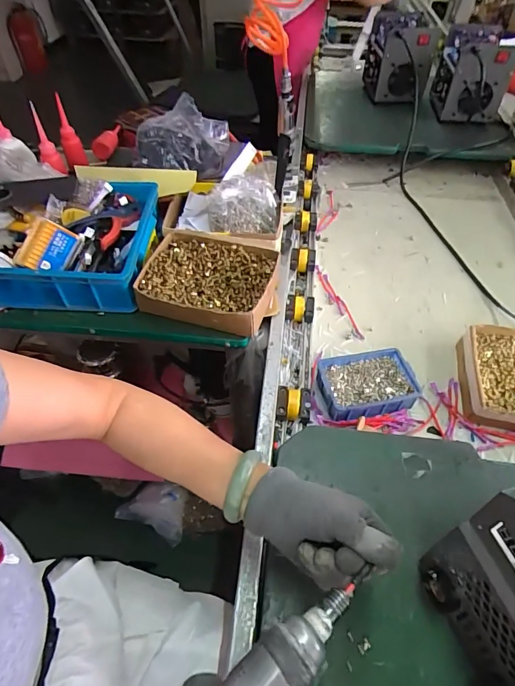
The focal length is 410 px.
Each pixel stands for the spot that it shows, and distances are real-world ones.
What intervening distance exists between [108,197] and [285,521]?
0.679m

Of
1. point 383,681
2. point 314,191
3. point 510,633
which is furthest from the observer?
point 314,191

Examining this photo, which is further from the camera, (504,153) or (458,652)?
(504,153)

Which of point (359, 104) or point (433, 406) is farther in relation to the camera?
point (359, 104)

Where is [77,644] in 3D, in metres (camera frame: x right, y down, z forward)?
(-0.181, 0.304, 0.407)

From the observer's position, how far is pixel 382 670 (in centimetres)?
38.0

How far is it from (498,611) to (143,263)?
2.144ft

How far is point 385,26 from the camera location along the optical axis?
1287 millimetres

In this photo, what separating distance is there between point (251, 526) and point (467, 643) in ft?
0.741

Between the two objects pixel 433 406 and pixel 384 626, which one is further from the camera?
pixel 433 406

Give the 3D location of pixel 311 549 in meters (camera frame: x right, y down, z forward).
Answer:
(0.047, 0.180, 0.354)

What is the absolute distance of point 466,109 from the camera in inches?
45.74

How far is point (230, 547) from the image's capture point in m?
1.137

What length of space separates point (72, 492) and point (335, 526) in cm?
106.3

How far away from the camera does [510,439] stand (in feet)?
2.080

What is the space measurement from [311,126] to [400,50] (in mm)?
310

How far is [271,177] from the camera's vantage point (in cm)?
87.5

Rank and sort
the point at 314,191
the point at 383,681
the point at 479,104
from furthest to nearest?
the point at 479,104
the point at 314,191
the point at 383,681

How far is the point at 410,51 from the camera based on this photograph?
116.8cm

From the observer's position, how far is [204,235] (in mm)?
744

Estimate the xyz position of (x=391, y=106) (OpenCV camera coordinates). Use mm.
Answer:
(424, -745, 1289)

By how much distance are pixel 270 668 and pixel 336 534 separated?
0.107 meters

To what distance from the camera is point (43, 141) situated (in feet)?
2.860
